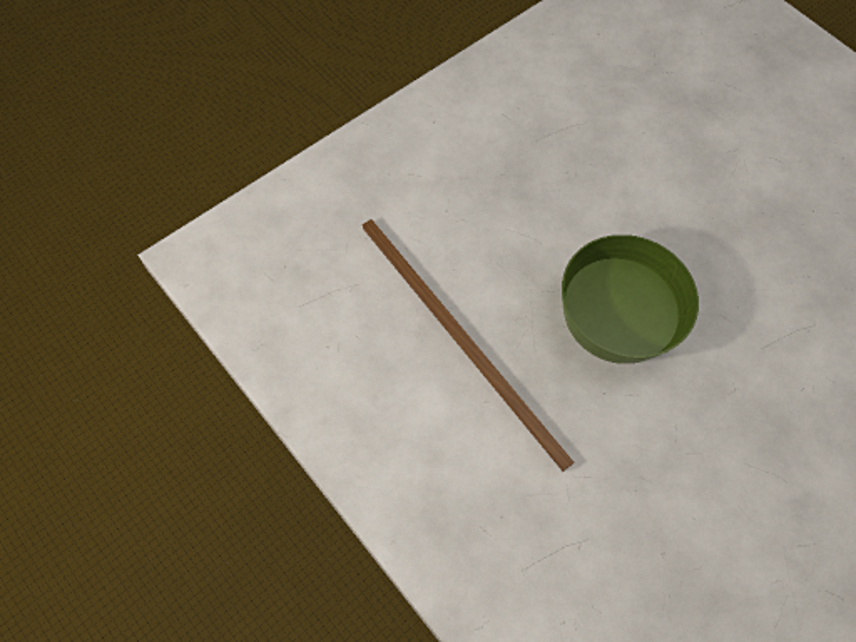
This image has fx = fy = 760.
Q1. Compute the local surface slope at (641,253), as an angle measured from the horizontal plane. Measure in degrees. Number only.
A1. 76

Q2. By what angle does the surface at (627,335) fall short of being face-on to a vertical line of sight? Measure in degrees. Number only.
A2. 0

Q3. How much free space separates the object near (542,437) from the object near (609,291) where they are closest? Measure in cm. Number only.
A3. 6.7

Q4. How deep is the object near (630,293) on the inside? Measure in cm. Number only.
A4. 2.7

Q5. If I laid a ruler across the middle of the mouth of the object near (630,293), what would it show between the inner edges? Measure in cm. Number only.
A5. 10.7

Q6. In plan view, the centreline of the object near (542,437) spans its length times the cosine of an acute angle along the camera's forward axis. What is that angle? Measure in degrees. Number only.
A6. 41

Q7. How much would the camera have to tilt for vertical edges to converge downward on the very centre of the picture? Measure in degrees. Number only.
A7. 25

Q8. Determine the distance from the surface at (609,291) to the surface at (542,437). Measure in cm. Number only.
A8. 14.2

